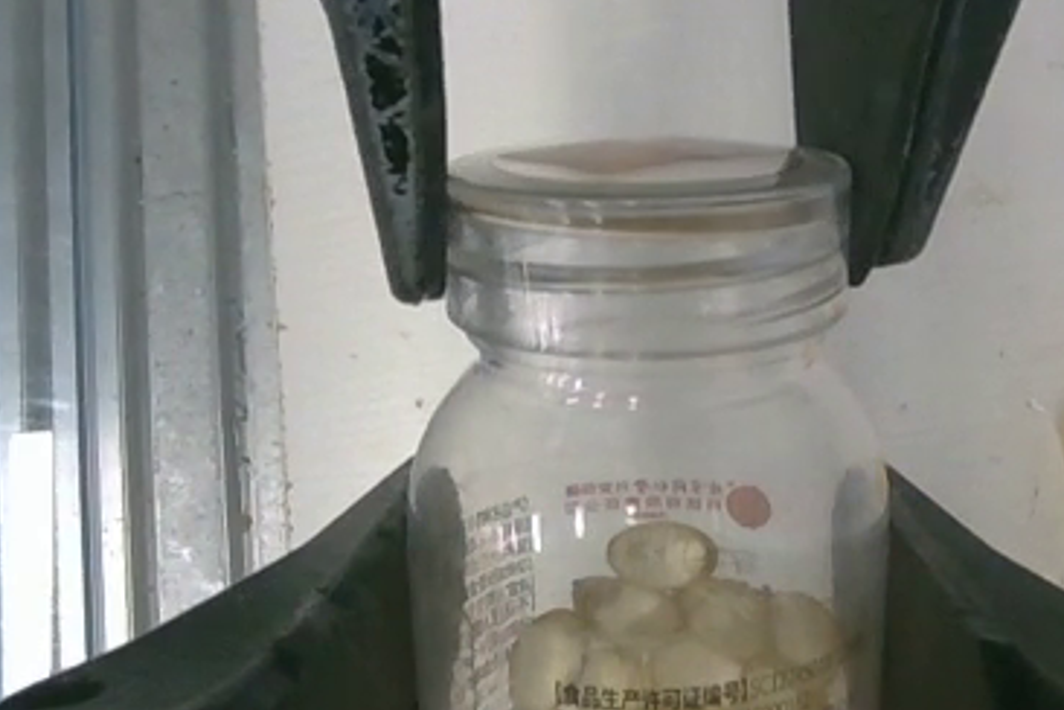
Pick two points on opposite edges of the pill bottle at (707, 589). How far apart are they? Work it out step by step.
True size: about 4.7 cm
Edge pixels: (414, 589), (885, 589)
Size in pixels = 885 - 414 = 471 px
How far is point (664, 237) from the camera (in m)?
0.09
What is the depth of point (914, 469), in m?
0.30
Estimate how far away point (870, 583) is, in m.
0.11
